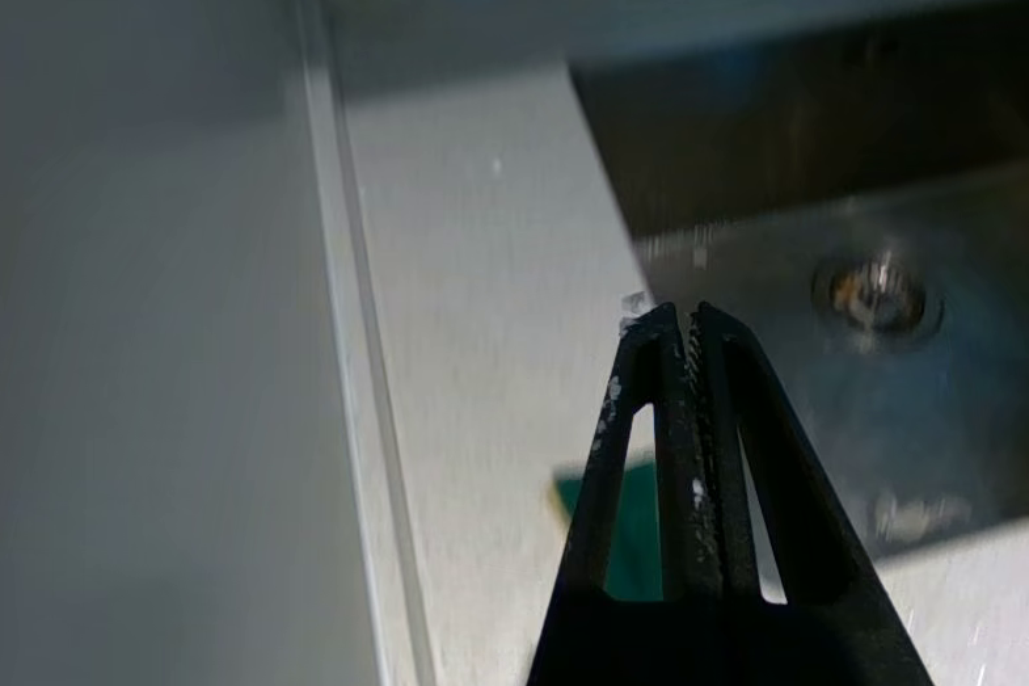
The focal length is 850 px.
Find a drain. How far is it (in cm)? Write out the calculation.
Location: (876, 294)
Edges: (815, 273), (941, 312)
Span in the image = sqrt((941 - 815)^2 + (312 - 273)^2) = 132 px
Real span: about 11.8 cm
Depth = focal length * real span / span in the image = 850 * 11.8 / 132 = 76.0 cm
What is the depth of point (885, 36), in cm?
65.4
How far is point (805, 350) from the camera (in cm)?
74.1
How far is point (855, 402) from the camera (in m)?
0.72
